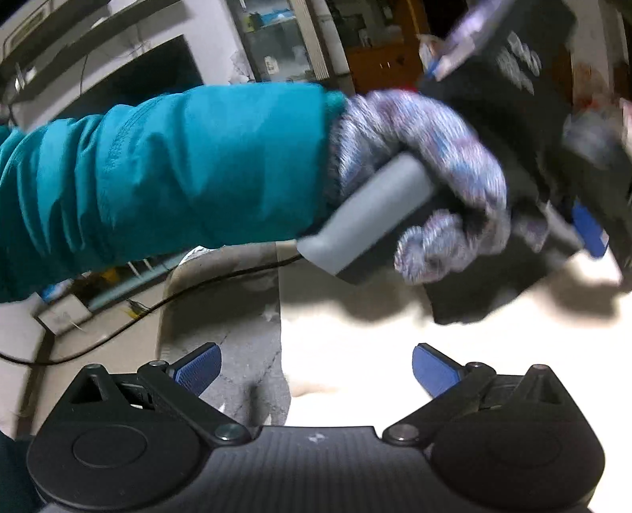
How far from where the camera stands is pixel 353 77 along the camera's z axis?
5.541ft

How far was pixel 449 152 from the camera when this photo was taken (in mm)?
94

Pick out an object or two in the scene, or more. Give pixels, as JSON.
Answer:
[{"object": "cable", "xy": [157, 305]}, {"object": "knitted glove", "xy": [428, 158]}, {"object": "teal sleeve", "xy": [177, 170]}]

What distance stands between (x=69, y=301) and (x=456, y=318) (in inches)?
87.20

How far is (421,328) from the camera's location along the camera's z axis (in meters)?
0.133

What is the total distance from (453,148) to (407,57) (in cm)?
217.0

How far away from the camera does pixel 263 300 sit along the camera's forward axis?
181 mm

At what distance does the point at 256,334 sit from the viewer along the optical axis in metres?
0.161

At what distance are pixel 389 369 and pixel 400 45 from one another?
2.208 metres

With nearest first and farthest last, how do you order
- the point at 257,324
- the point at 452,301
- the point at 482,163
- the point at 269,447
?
1. the point at 269,447
2. the point at 482,163
3. the point at 452,301
4. the point at 257,324

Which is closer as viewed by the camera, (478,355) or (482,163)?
(482,163)

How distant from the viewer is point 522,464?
0.106 ft

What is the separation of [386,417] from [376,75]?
209.4 cm

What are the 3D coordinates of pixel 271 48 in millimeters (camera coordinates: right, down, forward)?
(-276, -1313, 1507)

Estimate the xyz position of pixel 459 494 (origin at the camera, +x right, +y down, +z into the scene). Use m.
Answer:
(0.023, 0.037, 0.031)

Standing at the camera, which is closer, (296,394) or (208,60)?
(296,394)

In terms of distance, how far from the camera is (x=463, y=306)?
0.135 m

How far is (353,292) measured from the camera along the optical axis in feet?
0.544
